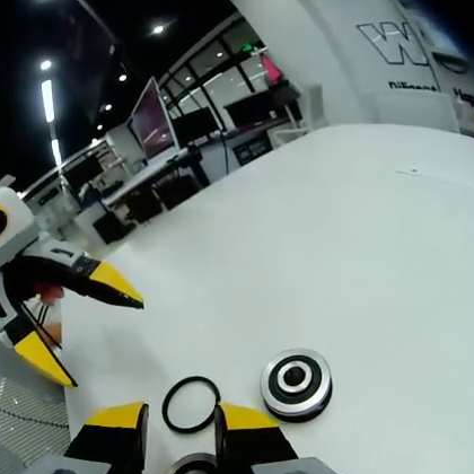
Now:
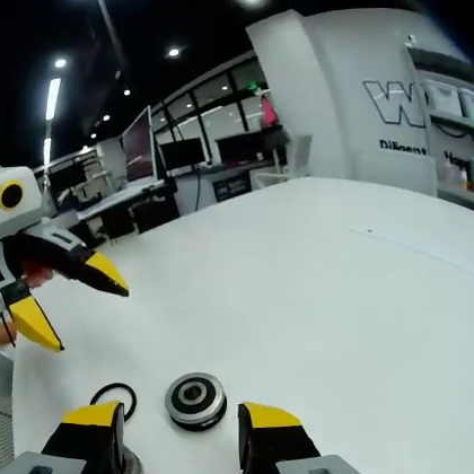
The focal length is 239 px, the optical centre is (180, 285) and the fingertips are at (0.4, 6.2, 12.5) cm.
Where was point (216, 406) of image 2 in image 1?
[323, 392]
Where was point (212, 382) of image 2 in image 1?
[316, 360]
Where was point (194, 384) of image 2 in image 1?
[294, 365]
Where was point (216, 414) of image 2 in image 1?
[322, 402]
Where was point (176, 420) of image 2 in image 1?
[275, 412]
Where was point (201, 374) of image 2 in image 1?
[297, 351]
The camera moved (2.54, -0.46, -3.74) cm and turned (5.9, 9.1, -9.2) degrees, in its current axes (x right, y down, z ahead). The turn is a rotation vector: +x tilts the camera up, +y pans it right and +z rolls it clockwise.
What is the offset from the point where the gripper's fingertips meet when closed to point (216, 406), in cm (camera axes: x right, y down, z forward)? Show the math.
In image 1: (323, 392)
Lens distortion: too large to triangulate
Depth ≈ 14.2 cm
Right of the camera ≈ 2.3 cm
Down from the camera ≈ 8.0 cm
Offset = (right, down, depth) - fingertips = (2.3, 8.0, 14.2) - (0.4, 6.2, 12.5) = (1.9, 1.8, 1.7) cm
Between the fingers? no
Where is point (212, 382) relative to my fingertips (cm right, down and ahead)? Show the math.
In image 1: (316, 360)
Lens distortion: too large to triangulate
Depth ≈ 15.9 cm
Right of the camera ≈ 2.3 cm
Down from the camera ≈ 6.8 cm
Offset = (right, down, depth) - fingertips = (2.3, 6.8, 15.9) - (0.4, 6.2, 12.5) = (1.9, 0.6, 3.4) cm
Between the fingers? no
